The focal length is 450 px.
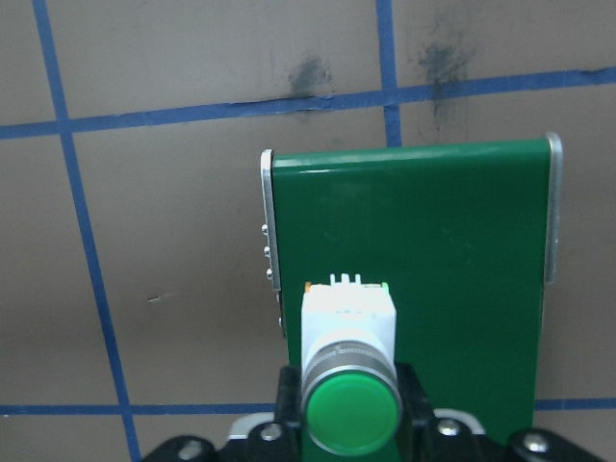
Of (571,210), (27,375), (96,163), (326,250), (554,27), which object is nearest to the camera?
(326,250)

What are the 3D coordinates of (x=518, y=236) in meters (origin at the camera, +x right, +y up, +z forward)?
(0.112, -0.004, 0.244)

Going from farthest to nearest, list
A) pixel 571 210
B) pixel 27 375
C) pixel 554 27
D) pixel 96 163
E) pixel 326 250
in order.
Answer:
pixel 27 375 → pixel 96 163 → pixel 571 210 → pixel 554 27 → pixel 326 250

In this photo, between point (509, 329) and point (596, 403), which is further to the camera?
point (596, 403)

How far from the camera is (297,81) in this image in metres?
0.30

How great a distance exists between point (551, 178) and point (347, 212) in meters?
0.11

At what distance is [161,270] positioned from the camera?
1.144 feet

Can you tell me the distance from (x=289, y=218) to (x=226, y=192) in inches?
3.61

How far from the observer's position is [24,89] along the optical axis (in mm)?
322

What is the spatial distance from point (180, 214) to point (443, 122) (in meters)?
0.20

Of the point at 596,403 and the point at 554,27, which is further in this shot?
the point at 596,403

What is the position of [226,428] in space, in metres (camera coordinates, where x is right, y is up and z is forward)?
(-0.074, -0.171, 0.380)

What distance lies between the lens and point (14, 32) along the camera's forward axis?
313 millimetres

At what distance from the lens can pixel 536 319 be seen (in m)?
0.25

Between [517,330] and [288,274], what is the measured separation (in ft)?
0.45

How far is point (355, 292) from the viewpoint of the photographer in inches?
6.49

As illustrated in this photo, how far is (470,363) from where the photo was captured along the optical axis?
0.27 meters

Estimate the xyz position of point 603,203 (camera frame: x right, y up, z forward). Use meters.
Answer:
(0.199, 0.017, 0.305)

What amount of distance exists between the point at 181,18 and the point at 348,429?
0.931 ft

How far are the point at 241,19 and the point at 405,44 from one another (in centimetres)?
11.1

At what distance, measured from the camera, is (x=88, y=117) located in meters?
0.32

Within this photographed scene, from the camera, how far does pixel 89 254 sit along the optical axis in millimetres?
351

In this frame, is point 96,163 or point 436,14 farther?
point 96,163
